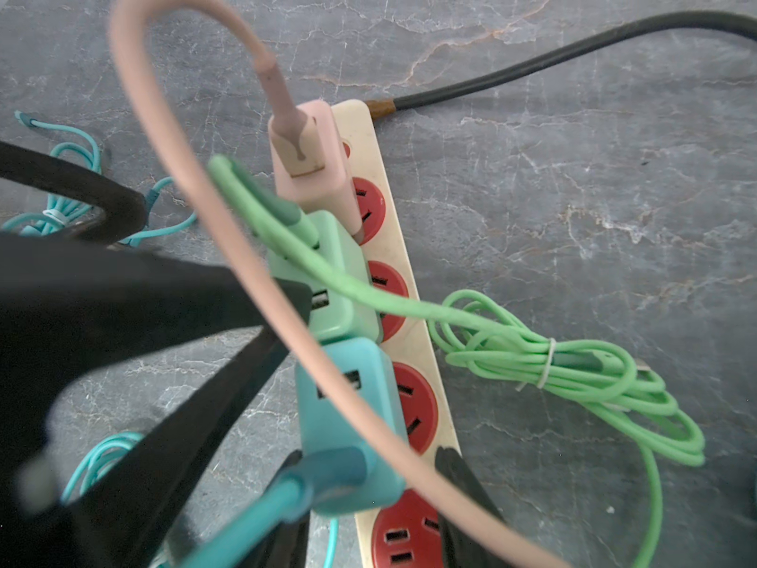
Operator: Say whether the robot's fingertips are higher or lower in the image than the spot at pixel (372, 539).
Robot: Higher.
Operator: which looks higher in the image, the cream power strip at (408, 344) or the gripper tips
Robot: The cream power strip at (408, 344).
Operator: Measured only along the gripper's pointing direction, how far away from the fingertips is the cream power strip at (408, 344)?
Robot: 50 millimeters.
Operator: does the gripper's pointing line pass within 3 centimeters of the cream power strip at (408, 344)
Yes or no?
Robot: Yes.
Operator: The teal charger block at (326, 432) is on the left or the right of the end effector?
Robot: Left.
